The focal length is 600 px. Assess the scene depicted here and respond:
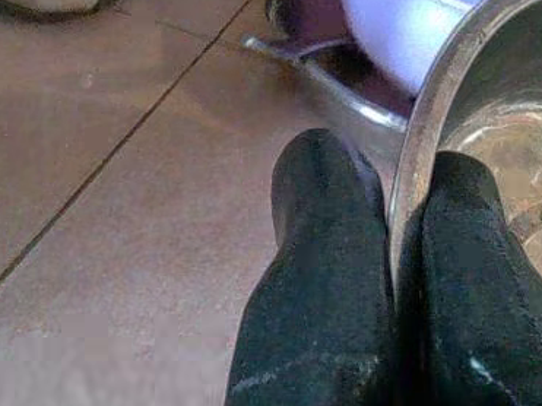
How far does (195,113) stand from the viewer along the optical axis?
0.242 meters

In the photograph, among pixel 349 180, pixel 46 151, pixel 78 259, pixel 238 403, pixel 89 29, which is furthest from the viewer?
pixel 89 29

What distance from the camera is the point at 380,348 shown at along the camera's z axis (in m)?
0.057

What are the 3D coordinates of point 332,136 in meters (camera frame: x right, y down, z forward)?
(0.010, -0.011, 0.095)

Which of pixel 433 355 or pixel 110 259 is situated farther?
pixel 110 259

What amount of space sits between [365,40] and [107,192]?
128 millimetres

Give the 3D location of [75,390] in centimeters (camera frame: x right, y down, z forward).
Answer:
(-4.6, 4.4, 15.0)

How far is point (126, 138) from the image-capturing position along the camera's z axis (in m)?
0.225

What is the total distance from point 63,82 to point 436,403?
8.53 inches

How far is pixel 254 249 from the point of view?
19.4cm

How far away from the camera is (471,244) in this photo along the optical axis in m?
0.067

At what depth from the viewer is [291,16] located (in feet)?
0.874

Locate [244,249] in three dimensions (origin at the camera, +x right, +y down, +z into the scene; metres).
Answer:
(-0.008, 0.014, 0.193)

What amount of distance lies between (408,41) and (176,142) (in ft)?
0.327

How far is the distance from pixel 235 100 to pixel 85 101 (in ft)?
0.197

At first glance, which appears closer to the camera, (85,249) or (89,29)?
(85,249)

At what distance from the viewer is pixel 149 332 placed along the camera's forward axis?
0.165 m

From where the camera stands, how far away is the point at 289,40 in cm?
24.8

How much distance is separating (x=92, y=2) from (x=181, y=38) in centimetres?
4.3

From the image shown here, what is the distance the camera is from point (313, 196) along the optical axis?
79mm

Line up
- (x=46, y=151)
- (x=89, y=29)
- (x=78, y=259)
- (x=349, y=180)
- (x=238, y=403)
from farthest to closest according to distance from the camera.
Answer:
1. (x=89, y=29)
2. (x=46, y=151)
3. (x=78, y=259)
4. (x=349, y=180)
5. (x=238, y=403)

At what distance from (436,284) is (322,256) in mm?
13

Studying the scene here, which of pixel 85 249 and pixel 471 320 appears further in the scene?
pixel 85 249
